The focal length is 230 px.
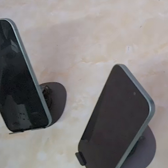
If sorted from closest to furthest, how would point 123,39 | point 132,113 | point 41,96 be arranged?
point 132,113, point 41,96, point 123,39

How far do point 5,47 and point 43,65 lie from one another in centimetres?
13.6

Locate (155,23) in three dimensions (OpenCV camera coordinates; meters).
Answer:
(0.131, -0.102, 0.400)

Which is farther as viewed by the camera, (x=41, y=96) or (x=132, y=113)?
(x=41, y=96)

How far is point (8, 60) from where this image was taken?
13.53 inches

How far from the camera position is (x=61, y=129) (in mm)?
383

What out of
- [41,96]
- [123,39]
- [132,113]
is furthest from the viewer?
[123,39]

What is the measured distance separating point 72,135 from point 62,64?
14.0 cm

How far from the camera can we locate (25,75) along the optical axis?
344mm

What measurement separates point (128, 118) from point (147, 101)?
0.033 metres

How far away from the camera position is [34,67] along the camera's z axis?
0.483 meters

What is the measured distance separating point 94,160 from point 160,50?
20.0 cm

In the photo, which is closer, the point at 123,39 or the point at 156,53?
the point at 156,53

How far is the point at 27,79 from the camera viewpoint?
34.5cm

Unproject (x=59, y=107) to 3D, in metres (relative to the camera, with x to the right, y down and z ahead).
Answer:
(-0.037, 0.039, 0.405)

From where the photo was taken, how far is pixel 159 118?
0.312 meters

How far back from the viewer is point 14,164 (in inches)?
15.47

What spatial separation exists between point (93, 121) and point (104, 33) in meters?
0.208

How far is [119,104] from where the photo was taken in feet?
0.800

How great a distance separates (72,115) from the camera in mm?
386

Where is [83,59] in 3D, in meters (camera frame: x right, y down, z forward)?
(0.003, -0.041, 0.437)

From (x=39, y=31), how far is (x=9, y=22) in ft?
0.668
